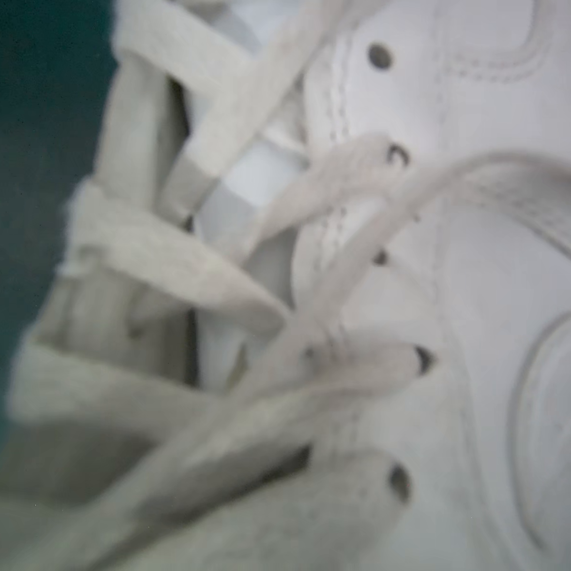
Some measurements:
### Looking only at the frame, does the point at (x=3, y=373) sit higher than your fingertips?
Yes.

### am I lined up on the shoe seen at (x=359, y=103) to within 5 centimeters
No.

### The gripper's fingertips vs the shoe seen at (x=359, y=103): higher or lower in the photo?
Lower.

